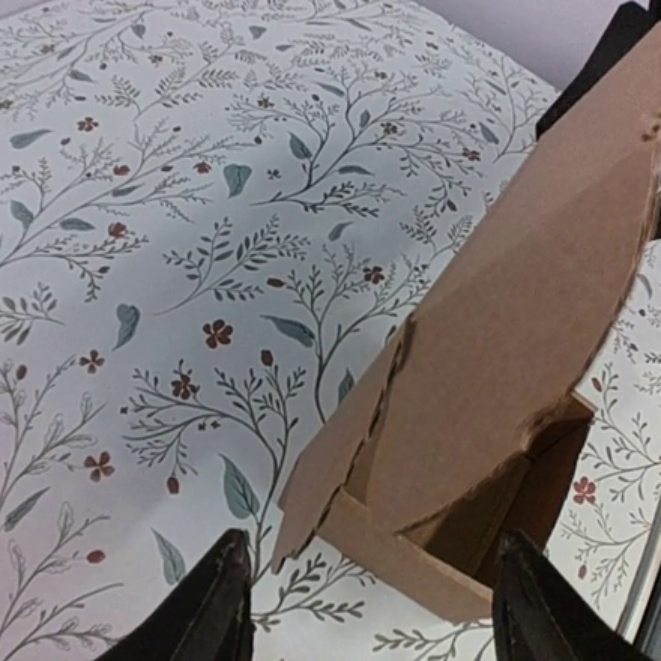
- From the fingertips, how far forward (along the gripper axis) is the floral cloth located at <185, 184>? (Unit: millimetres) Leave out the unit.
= 255
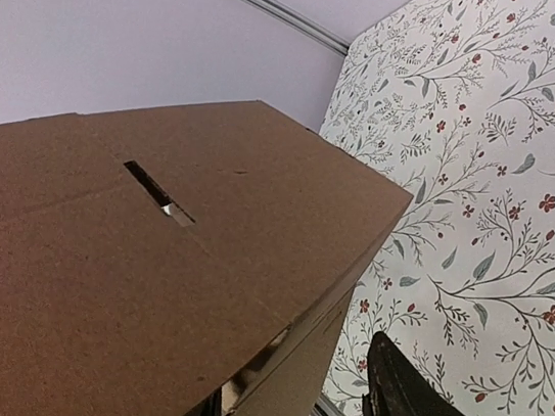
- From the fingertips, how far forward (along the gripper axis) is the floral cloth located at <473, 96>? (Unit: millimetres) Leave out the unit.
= 320
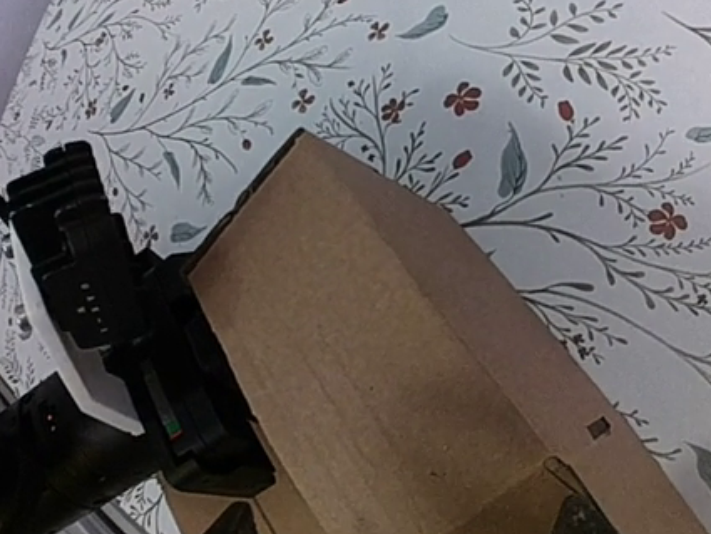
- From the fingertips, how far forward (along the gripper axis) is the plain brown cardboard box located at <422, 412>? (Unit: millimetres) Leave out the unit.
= 31
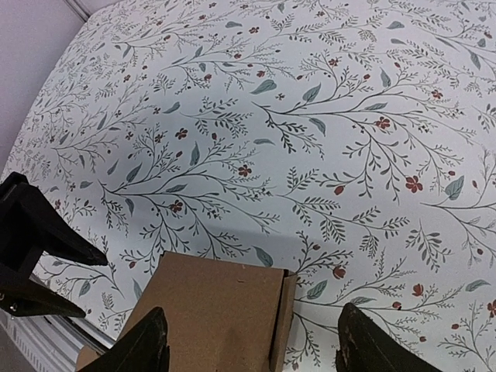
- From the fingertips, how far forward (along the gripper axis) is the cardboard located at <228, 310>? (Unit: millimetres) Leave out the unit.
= 51
